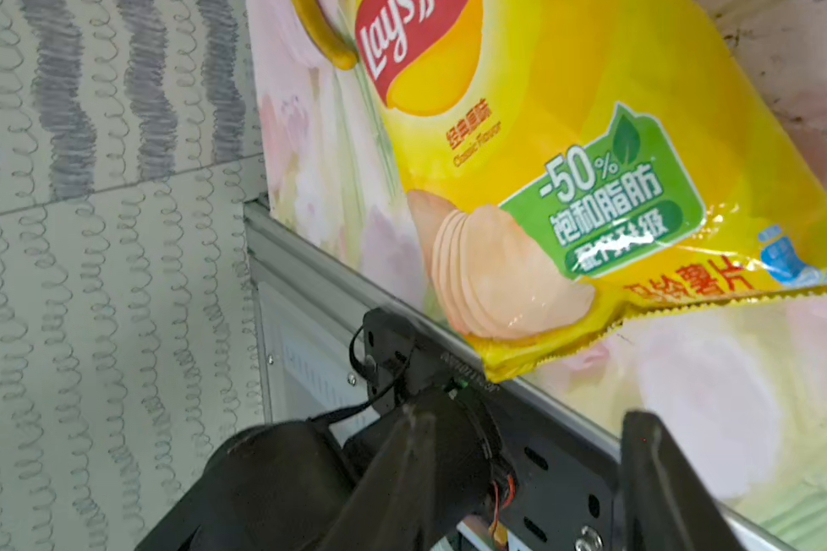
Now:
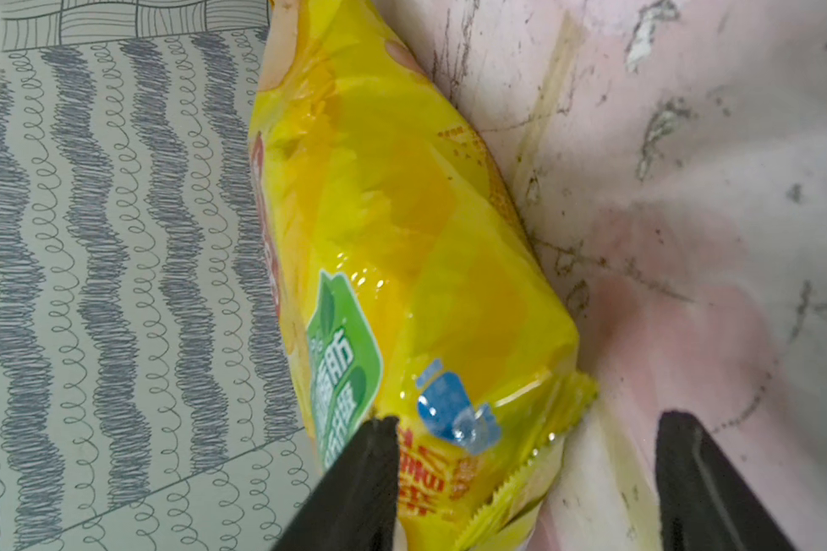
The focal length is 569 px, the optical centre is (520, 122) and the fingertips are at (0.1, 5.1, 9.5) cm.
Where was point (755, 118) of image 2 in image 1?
out of view
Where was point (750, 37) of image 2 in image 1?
out of view
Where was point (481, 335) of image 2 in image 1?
[786, 204]
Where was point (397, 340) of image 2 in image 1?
[728, 197]
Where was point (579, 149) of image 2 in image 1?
[819, 32]
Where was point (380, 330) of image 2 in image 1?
[704, 183]
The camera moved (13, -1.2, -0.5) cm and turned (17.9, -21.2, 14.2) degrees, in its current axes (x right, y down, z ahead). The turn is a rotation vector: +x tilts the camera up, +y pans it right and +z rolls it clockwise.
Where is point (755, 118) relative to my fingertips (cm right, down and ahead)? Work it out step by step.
Match in image 1: out of view, so can't triangulate
Estimated depth ≈ 9.2 cm
Right of the camera = (x - centre x) · depth / focal length = (755 - 520) · 9.2 / 569 = 3.8 cm
Down from the camera = (y - centre y) · depth / focal length = (118 - 122) · 9.2 / 569 = -0.1 cm
Offset = (right, down, depth) - fingertips = (3.8, -0.1, 9.2) - (0.1, 5.1, 9.5) = (3.7, -5.2, -0.3) cm
Between the fingers? no
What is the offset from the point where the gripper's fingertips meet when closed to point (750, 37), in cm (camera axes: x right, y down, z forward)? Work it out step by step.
Match in image 1: out of view, so can't triangulate
Estimated depth ≈ 9.1 cm
Right of the camera = (x - centre x) · depth / focal length = (750 - 520) · 9.1 / 569 = 3.7 cm
Down from the camera = (y - centre y) · depth / focal length = (37 - 122) · 9.1 / 569 = -1.4 cm
Offset = (right, down, depth) - fingertips = (3.7, -1.4, 9.1) - (0.1, 5.1, 9.5) = (3.6, -6.5, -0.4) cm
Between the fingers? no
